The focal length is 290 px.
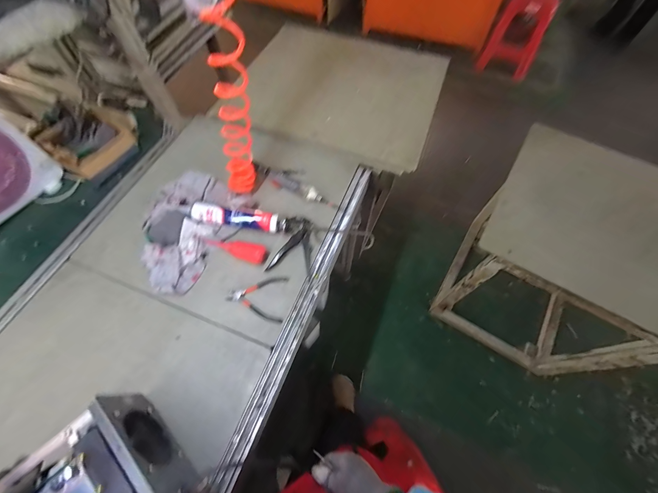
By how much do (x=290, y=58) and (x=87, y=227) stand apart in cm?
91.3

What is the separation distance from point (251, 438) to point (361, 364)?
0.829 m

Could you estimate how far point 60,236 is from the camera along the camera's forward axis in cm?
81.7

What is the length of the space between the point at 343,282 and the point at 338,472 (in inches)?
42.30

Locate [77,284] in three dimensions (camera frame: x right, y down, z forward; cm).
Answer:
(-64.5, 9.6, 73.5)

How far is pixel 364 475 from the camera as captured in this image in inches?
17.24

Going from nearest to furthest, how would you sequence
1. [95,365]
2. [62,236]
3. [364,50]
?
[95,365] < [62,236] < [364,50]

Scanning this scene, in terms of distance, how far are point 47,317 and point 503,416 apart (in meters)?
1.730

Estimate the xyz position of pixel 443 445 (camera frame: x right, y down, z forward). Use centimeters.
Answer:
(52.5, 91.3, 131.5)

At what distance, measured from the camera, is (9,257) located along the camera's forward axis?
768 millimetres

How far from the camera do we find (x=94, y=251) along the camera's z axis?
779 mm

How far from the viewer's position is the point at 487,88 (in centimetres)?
226.3

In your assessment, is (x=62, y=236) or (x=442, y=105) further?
(x=442, y=105)

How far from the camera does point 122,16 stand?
68.9 cm

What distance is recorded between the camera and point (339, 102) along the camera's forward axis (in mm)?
1003

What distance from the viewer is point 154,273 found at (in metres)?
0.710

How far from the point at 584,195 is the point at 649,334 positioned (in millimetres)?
437

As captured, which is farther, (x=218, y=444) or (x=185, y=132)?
(x=185, y=132)

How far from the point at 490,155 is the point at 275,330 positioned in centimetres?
199.0

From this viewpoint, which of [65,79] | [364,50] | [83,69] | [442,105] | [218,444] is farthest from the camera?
[442,105]

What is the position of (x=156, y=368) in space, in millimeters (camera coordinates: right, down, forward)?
(-378, 267, 630)

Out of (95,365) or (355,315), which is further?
(355,315)

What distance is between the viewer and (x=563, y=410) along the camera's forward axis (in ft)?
4.362
